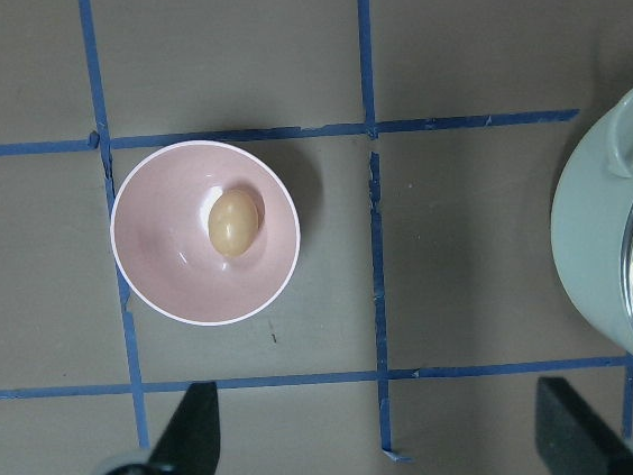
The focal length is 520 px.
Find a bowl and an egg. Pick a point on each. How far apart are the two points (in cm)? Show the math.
Bowl: at (161, 261), depth: about 44.9 cm
Egg: at (231, 222), depth: about 43.7 cm
Gap across the image: about 7.2 cm
Depth gap = 44.9 - 43.7 = 1.2 cm
Straight-line distance = sqrt(gap across the image^2 + depth gap^2) = sqrt(7.2^2 + 1.2^2) = 7.3 cm
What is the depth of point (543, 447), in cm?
14.1
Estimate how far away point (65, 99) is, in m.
0.457
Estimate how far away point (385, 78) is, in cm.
45.3
